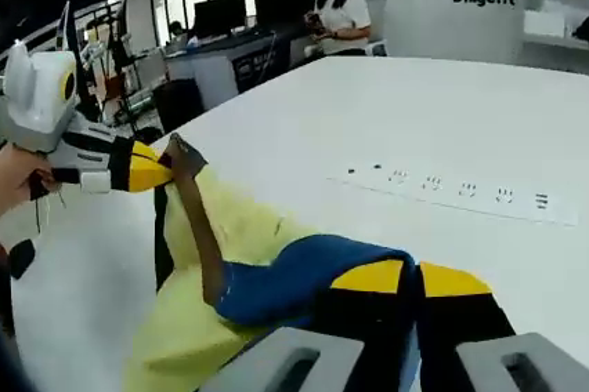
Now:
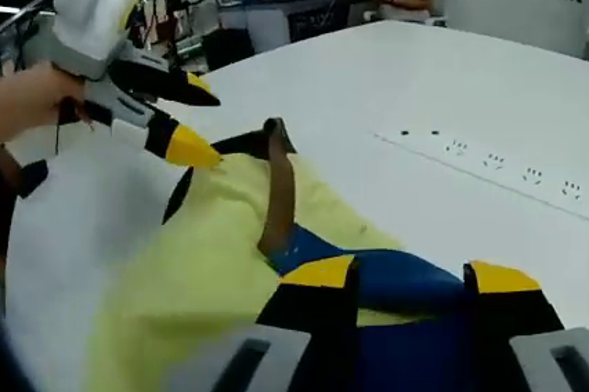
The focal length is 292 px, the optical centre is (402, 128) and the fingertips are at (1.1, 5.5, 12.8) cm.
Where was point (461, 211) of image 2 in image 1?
[407, 233]
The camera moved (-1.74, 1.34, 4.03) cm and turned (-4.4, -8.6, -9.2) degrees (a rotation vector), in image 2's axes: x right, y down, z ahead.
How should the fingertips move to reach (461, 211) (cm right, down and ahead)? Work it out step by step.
Match in image 1: (407, 233)
Lens distortion: too large to triangulate
Depth by eye ≈ 22.5 cm
Right of the camera ≈ 4.7 cm
Down from the camera ≈ 6.7 cm
Offset = (right, down, depth) − fingertips = (4.7, 6.7, 22.5) − (1.1, 5.5, 12.8) = (3.6, 1.2, 9.7) cm
If I closed now, would that point be between the fingertips? no
